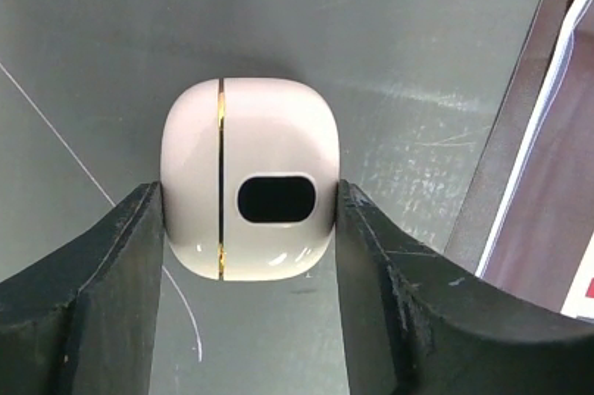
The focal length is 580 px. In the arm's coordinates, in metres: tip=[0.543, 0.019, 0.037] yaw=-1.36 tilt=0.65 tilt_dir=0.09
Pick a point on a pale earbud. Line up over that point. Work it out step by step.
Pale earbud: at (249, 157)
Spot straight below the gripper: (249, 199)
Gap right in the image ≈ -0.001 m
Gap up in the image ≈ 0.016 m
Image right, in the arm's axes = (cos(yaw), sin(yaw)) = (cos(-1.36), sin(-1.36)) = (0.209, -0.978)
Image up, in the arm's axes = (-sin(yaw), cos(yaw)) = (0.978, 0.209)
Move = gap right * image right + gap up * image up = -0.001 * (0.209, -0.978) + 0.016 * (0.978, 0.209) = (0.015, 0.004) m
Target = tip + move = (0.543, 0.019) + (0.015, 0.004) = (0.558, 0.023) m
Length of the move = sqrt(0.015^2 + 0.004^2) = 0.016 m
Lined up before moving (within 0.02 m)? 0.016 < 0.02, so yes
